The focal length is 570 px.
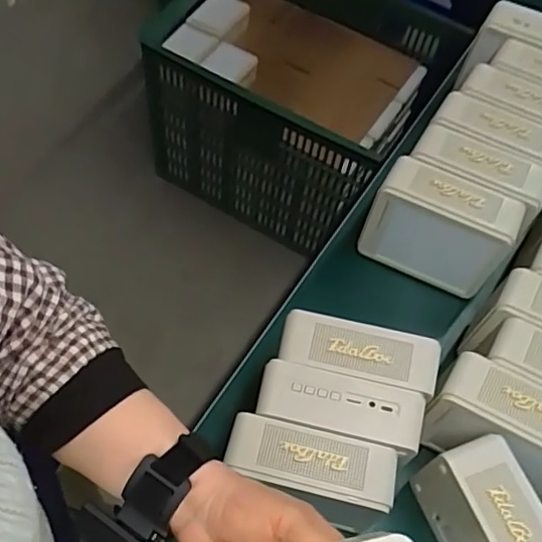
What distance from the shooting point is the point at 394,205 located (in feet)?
2.04

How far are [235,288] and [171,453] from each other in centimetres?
148.2

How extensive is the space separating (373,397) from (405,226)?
0.729 feet

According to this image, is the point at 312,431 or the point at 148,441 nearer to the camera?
the point at 148,441

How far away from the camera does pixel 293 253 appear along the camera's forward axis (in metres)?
1.65

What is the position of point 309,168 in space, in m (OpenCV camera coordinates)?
(0.082, -0.222, 1.429)

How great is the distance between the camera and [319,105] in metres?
1.55

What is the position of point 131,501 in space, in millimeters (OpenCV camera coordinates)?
(-87, 143, 329)

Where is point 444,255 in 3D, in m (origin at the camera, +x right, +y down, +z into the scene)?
(0.180, -0.009, 0.638)

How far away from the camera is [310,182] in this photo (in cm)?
145.9

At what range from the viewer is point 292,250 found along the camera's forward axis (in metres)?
1.64

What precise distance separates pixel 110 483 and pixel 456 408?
1.001 feet

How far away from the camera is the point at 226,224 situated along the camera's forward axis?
175.5 cm

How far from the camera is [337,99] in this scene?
155.4 centimetres

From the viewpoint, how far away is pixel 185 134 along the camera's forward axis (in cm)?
155.9

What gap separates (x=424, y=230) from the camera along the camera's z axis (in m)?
0.63

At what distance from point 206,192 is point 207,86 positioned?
0.34 meters

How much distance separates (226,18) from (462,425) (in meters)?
1.34

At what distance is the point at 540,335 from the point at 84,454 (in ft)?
1.34
